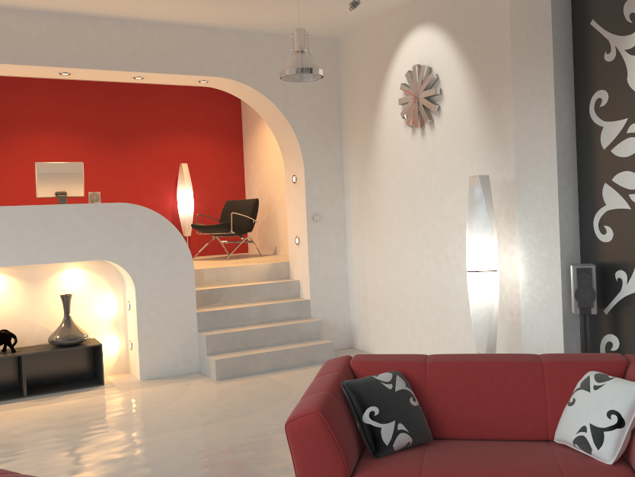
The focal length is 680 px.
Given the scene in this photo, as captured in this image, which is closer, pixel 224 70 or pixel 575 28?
pixel 575 28

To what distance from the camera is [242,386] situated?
619 cm

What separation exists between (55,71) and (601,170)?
491cm

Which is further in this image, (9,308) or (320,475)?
(9,308)

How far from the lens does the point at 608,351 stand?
4628mm

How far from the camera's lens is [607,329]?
4621 mm

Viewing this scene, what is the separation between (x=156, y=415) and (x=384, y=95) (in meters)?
3.77

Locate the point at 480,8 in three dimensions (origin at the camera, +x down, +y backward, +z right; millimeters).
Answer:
(-1899, -5542, 1351)

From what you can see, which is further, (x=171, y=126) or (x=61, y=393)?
(x=171, y=126)

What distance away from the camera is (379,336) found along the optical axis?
23.7ft

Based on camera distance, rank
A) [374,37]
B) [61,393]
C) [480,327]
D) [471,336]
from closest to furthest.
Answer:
[480,327] < [471,336] < [61,393] < [374,37]

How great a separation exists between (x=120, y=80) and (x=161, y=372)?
118 inches

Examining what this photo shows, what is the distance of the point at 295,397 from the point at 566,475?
3173 mm

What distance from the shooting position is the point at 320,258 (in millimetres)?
7556

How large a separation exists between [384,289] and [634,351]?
9.77ft

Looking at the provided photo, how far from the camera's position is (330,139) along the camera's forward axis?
7594 mm

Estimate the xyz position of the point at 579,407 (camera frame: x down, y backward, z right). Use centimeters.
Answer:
(80, -317, 124)

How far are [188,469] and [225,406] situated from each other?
53.7 inches

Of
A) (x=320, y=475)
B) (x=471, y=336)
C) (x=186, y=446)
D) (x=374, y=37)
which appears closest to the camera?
(x=320, y=475)

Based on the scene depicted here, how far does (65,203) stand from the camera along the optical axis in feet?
22.3

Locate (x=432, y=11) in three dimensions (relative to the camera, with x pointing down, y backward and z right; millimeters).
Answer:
(-2065, -6095, 1048)

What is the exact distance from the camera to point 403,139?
6.61 metres

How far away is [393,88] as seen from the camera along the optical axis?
265 inches
